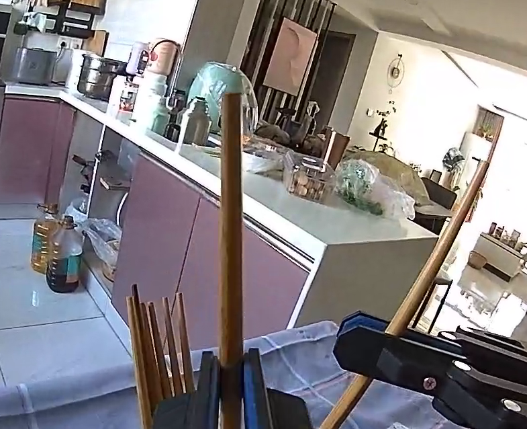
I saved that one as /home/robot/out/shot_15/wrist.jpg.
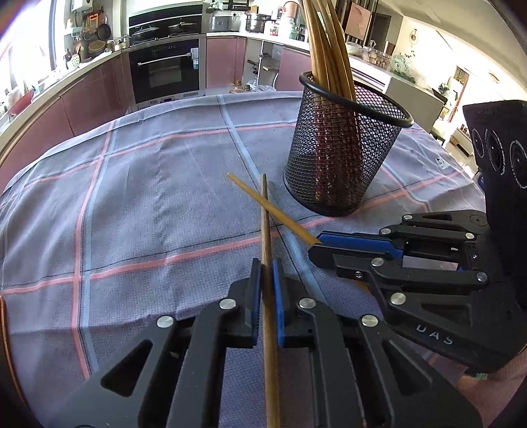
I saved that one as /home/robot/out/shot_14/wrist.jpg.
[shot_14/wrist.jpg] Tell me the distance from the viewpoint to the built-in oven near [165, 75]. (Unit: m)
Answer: 1.6
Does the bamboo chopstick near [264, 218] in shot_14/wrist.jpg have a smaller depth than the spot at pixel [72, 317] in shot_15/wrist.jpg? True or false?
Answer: true
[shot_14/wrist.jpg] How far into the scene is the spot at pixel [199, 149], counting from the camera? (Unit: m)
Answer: 0.2
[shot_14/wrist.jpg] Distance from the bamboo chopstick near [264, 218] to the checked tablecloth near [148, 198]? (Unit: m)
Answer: 0.1
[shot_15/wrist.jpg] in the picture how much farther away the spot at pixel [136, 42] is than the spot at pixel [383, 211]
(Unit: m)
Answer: 0.7
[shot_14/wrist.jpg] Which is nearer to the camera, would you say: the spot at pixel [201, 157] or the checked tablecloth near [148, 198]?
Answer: checked tablecloth near [148, 198]
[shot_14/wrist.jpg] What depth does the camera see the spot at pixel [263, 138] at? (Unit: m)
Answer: 0.2
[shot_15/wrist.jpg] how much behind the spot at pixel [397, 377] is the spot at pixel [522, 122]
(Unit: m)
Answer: 4.8
